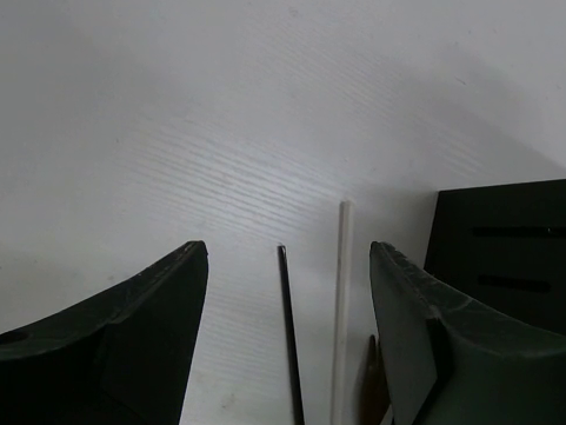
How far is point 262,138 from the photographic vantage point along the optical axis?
0.911 ft

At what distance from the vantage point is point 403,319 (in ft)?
0.32

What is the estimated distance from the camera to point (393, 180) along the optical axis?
1.050 ft

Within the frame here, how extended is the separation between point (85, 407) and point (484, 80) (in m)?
0.38

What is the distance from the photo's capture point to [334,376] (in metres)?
0.29

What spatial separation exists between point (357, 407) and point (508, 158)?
235 mm

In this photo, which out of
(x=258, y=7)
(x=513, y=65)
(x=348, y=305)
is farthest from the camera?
(x=513, y=65)

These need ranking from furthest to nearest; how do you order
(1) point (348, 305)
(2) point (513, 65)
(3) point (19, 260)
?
1. (2) point (513, 65)
2. (1) point (348, 305)
3. (3) point (19, 260)

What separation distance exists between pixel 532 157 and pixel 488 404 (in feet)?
1.29

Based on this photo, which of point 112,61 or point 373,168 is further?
point 373,168

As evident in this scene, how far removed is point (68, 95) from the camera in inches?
9.13

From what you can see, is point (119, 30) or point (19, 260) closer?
point (19, 260)

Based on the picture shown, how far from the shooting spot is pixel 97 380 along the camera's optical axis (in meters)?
0.07

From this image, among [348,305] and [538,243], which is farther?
[348,305]

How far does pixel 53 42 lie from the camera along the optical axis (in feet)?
0.75

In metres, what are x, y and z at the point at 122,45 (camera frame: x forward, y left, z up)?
(0.244, 0.084, 0.088)

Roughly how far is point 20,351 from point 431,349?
62 mm

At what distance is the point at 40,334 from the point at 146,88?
7.64 inches

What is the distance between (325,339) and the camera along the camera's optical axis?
29.2cm

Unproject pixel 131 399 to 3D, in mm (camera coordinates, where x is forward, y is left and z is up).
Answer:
(87, 28, -35)

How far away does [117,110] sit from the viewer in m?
0.24

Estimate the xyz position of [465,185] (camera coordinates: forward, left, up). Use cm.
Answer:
(35.1, -14.2, 2.1)

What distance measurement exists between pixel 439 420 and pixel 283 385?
218 millimetres
